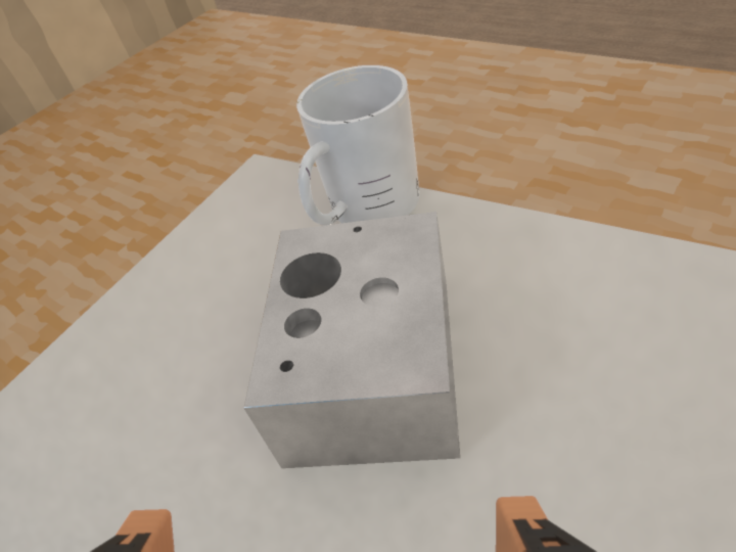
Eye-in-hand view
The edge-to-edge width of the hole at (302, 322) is 25 mm.
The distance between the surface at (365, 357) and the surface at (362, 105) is 292 mm.
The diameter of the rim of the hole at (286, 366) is 9 mm.
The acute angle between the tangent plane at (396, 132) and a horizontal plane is 88°.
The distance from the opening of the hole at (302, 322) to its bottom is 12 mm.
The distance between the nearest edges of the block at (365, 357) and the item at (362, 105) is 46 mm.
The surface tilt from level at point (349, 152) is 88°.
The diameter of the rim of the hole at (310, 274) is 44 mm.
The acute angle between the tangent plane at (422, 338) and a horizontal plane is 0°.
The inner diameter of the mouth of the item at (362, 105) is 88 mm.
